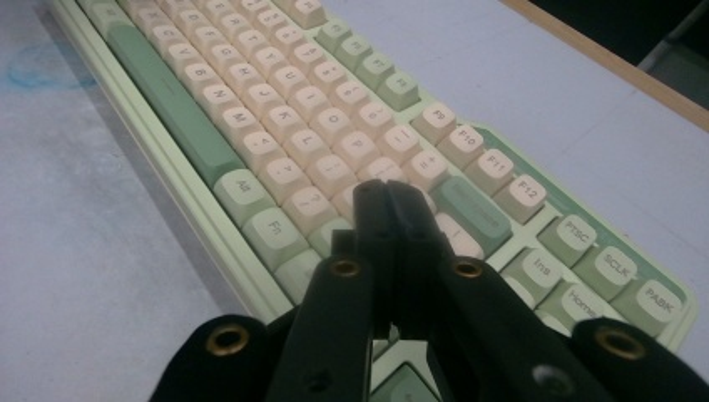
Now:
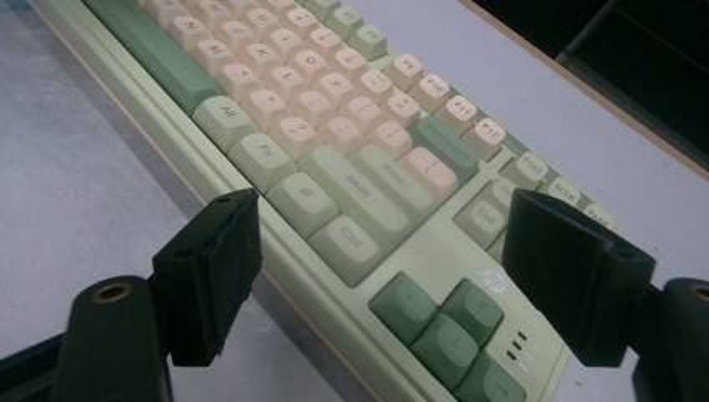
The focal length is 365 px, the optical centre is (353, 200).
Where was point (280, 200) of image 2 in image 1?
[285, 281]
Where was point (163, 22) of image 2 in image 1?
[194, 94]
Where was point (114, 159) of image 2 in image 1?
[148, 228]
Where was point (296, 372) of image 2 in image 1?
out of view
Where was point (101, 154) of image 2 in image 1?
[137, 224]
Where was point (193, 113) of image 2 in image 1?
[213, 187]
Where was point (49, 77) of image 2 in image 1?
[103, 149]
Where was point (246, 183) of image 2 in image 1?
[257, 261]
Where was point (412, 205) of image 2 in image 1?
hidden
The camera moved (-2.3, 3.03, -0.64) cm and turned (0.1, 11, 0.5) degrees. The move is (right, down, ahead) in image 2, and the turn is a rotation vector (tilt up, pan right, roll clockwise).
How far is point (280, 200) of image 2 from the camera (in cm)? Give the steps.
Match in image 1: (285, 281)
Lens distortion: small
Without the rotation = (285, 281) rotated by (-0.1, -11, -0.5) degrees = (210, 287)
Parallax in y = 287 - 200 = 87 px
Pixels from centre = 287 - 200 = 87 px
Depth = (focal length × move down - pixels from centre × move ahead) / parallax = (365 × 3.03 - 87 × (-0.64)) / 87 = (1105.95 - (-55.68)) / 87 = 1161.63 / 87 = 13.4 cm
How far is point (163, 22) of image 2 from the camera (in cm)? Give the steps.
Match in image 1: (194, 94)
Lens distortion: small
Without the rotation = (194, 94) rotated by (-0.1, -11, -0.5) degrees = (101, 85)
Parallax in y = 85 - 22 = 63 px
Pixels from centre = 85 - 200 = -115 px
Depth = (focal length × move down - pixels from centre × move ahead) / parallax = (365 × 3.03 - (-115) × (-0.64)) / 63 = (1105.95 - 73.6) / 63 = 1032.35 / 63 = 16.4 cm
